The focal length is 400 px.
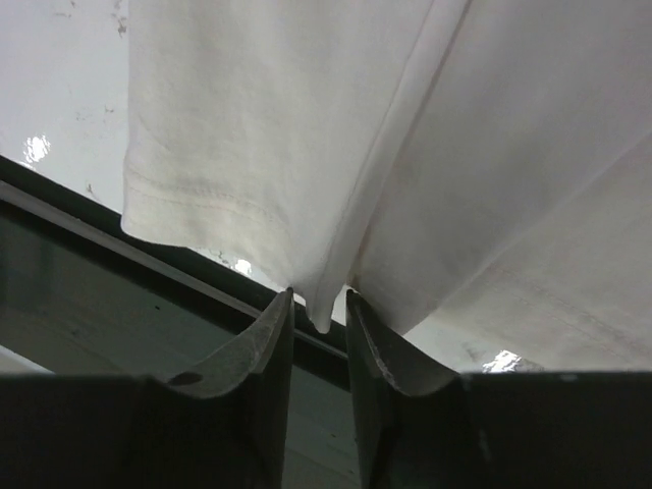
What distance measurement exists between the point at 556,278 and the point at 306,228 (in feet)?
0.270

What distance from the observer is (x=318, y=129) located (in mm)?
122

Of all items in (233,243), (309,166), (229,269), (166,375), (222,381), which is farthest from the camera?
(166,375)

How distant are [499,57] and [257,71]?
0.069 meters

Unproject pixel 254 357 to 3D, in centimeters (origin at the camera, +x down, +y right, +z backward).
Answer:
(2.4, -1.5, -8.7)

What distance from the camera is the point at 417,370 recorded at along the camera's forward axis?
7.7 centimetres

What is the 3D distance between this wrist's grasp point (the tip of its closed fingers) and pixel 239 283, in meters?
0.047

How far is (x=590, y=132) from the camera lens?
100 millimetres

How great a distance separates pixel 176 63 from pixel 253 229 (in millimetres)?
59

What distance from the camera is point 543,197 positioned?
0.109 metres

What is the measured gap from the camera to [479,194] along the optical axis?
0.115 m

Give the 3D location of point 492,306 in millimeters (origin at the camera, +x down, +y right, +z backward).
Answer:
(21, 57, -135)

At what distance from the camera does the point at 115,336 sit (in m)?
0.222

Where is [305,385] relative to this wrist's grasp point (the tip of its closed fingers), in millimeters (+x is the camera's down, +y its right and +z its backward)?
(49, -8, -49)

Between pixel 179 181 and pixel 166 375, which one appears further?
pixel 166 375

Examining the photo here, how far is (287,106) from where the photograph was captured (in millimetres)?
123

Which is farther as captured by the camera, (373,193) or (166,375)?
(166,375)

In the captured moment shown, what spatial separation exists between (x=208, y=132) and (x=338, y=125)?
4.5cm

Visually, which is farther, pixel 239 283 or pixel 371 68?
pixel 239 283

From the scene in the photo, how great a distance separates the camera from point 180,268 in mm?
188

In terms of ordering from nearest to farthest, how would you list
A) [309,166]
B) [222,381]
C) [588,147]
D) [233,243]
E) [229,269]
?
[222,381], [588,147], [309,166], [233,243], [229,269]

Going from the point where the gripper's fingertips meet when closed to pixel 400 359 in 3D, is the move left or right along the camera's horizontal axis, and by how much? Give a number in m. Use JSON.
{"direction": "right", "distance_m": 0.018}

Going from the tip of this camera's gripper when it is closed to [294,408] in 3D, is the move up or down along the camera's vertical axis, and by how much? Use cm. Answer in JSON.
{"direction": "down", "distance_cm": 6.5}

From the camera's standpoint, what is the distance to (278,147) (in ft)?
0.429

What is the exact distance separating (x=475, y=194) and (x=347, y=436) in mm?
152

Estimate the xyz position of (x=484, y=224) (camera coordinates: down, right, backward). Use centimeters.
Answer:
(-0.6, 4.8, -11.8)

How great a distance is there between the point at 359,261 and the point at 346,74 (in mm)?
59
